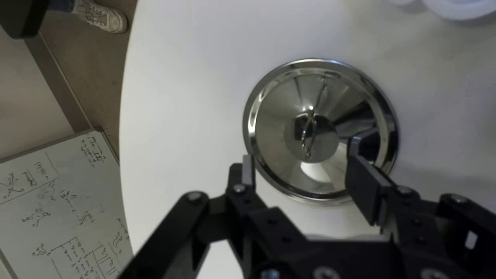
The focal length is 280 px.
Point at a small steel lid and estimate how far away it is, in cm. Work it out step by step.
Position in the image: (319, 117)
Endpoints: (275, 68), (345, 168)
Apparent span = sqrt((345 - 275)**2 + (168 - 68)**2) = 122 px
Real span ~ 7.6 cm
Depth = focal length * real span / apparent span = 280 * 7.6 / 122 = 17.4 cm
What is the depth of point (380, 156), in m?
0.163
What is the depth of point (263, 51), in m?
0.185
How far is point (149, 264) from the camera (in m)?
0.082
